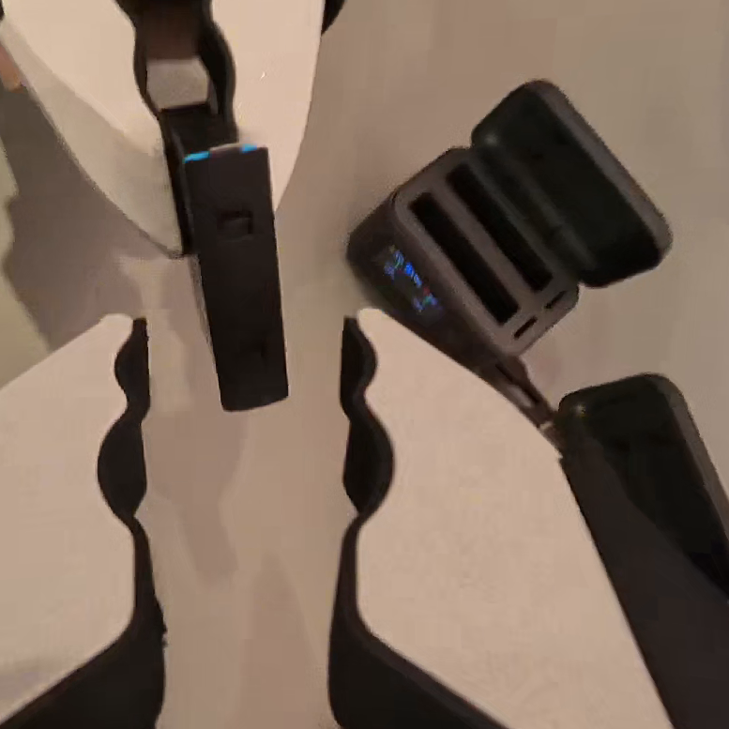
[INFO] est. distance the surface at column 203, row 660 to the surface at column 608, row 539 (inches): 8.8
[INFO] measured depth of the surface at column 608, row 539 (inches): 3.4
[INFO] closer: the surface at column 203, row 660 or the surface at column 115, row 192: surface at column 115, row 192
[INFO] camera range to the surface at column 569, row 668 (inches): 2.8
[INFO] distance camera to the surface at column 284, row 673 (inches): 11.1
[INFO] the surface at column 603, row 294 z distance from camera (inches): 14.4
